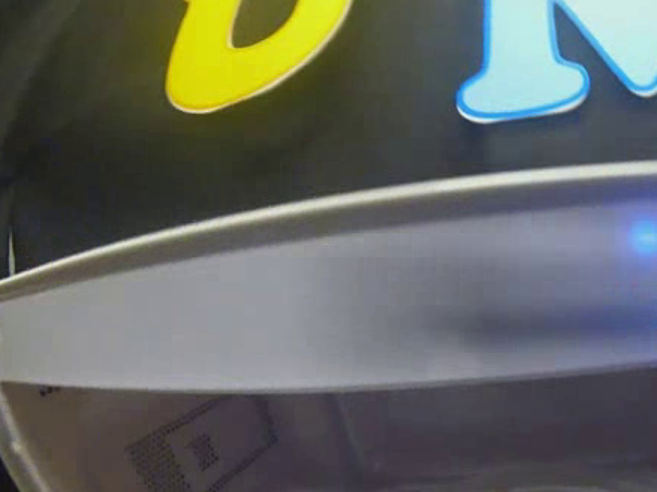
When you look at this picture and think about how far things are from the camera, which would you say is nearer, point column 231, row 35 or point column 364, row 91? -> point column 364, row 91
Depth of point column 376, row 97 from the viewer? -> 17.4 inches
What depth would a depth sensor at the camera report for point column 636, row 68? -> 12.8 inches
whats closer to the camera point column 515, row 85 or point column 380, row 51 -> point column 515, row 85
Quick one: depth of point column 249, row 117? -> 20.4 inches
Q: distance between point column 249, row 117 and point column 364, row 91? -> 5.4 inches
